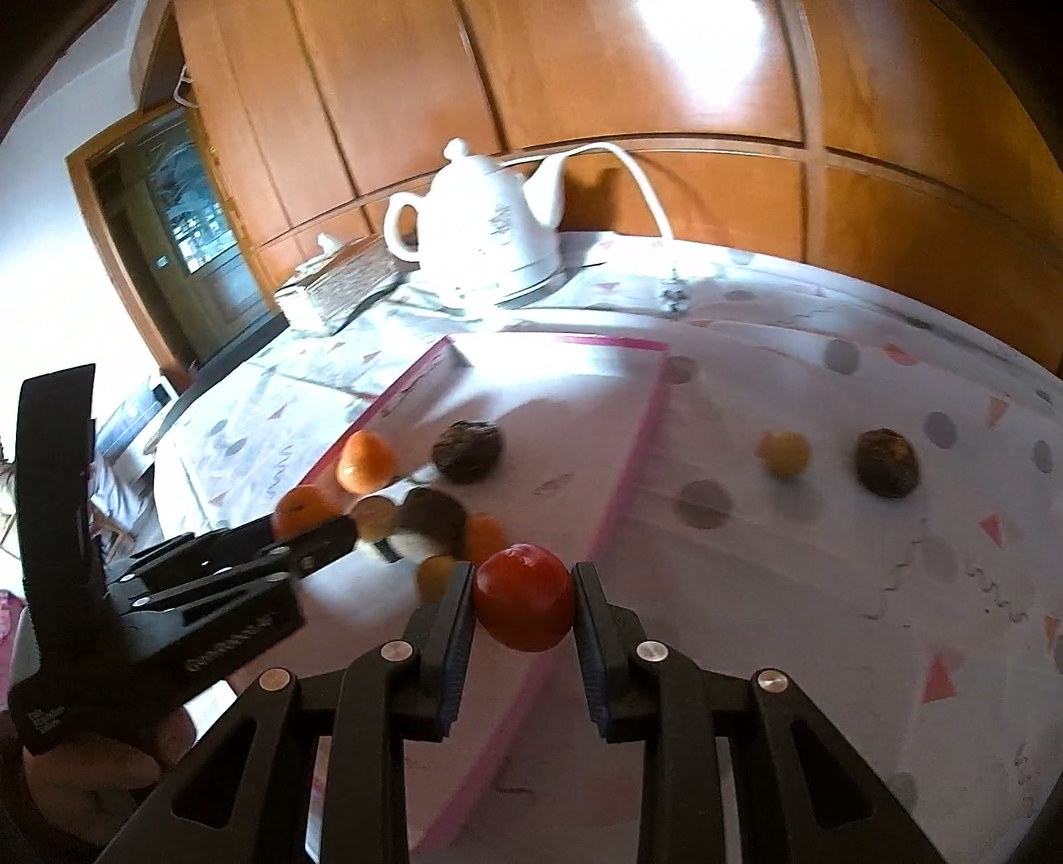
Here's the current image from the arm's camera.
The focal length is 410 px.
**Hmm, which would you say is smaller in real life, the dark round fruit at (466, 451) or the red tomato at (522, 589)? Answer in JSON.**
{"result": "red tomato"}

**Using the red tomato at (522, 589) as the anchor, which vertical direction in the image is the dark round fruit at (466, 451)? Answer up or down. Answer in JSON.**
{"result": "up"}

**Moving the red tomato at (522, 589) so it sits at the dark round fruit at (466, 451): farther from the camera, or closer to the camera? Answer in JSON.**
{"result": "farther"}

